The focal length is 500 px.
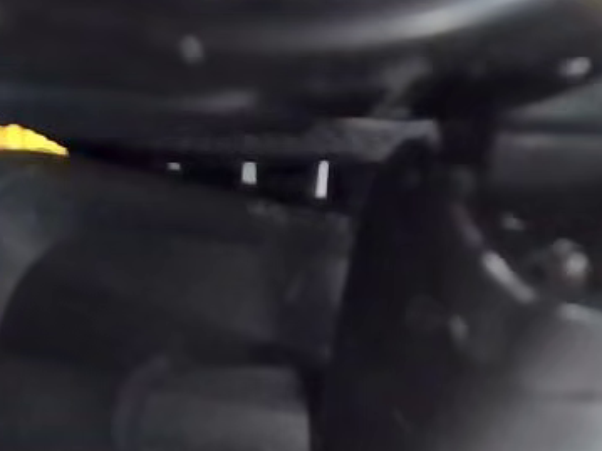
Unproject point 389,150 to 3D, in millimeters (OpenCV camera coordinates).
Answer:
(11, -9, 67)

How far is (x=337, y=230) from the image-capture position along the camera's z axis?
0.099 meters

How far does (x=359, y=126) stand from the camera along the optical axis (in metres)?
0.063

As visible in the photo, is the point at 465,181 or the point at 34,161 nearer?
the point at 465,181

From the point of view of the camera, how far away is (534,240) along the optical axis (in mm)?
50

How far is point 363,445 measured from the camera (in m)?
0.066

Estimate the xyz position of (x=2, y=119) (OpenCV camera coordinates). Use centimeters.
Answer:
(-3.8, -1.3, 6.1)

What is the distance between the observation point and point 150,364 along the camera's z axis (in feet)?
0.264

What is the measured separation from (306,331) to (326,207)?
0.033 m

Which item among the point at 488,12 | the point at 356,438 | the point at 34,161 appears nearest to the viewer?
the point at 488,12

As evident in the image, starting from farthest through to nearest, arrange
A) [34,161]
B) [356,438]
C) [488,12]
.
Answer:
[34,161], [356,438], [488,12]

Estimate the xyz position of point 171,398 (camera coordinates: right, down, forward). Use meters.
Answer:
(-0.021, 0.028, 0.078)

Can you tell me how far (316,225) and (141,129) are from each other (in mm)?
40

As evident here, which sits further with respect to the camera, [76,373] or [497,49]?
[76,373]

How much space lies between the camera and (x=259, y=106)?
5.6 centimetres

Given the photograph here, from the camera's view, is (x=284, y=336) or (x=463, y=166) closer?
(x=463, y=166)

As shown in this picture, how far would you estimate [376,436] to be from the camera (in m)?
0.063

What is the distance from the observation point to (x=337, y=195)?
0.105 meters

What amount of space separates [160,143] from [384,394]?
4.6 cm

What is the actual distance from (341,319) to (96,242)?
4.5 centimetres

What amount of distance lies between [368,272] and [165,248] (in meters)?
0.039

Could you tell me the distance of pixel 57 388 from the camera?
0.078m
